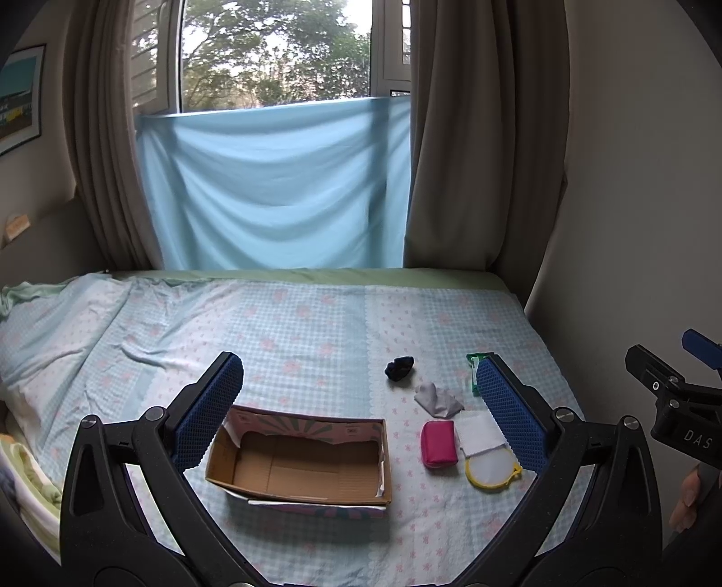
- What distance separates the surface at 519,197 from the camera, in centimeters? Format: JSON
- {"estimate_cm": 81.7}
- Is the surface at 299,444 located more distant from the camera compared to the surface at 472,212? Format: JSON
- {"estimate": false}
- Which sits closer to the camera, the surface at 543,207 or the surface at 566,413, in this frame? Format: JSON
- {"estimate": "surface at 566,413"}
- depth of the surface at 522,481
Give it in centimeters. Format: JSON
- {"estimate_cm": 37.7}
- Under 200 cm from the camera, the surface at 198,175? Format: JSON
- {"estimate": true}
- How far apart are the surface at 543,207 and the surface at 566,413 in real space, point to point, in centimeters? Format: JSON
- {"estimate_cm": 98.3}
